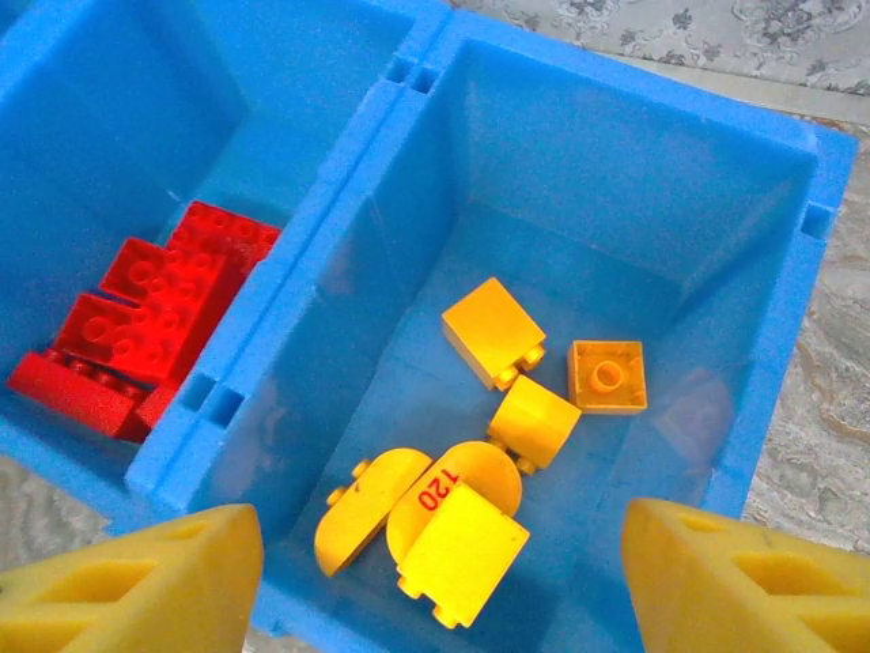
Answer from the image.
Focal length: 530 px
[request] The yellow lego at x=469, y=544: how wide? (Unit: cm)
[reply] about 3.1 centimeters
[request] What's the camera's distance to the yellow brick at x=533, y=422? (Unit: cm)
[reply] about 23.3 centimeters
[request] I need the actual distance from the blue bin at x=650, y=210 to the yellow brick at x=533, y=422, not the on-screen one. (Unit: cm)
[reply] about 10.9 centimeters
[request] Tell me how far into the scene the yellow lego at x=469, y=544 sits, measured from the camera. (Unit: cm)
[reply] about 18.7 centimeters
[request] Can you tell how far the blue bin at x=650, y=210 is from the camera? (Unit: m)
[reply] about 0.238 meters
